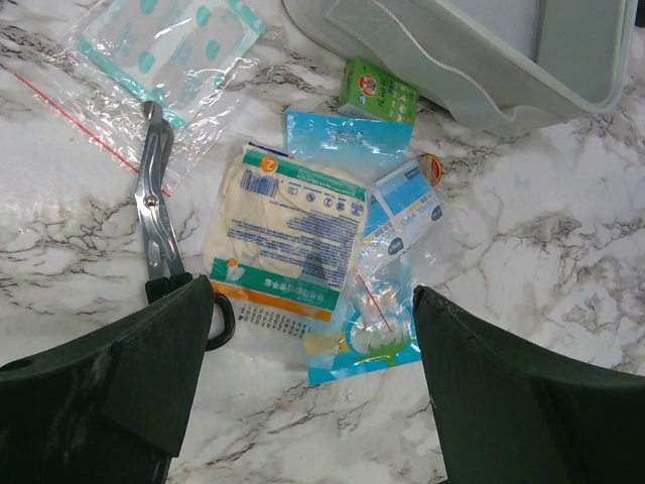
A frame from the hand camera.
How close are the fingertips to the scissors, distance-wise?
Answer: 0.115 m
For the green box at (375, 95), what's the left/right correction for the gripper?
Answer: right by 0.042 m
Along the approach direction, how far must the gripper still advance to reach the green box?
Answer: 0.175 m
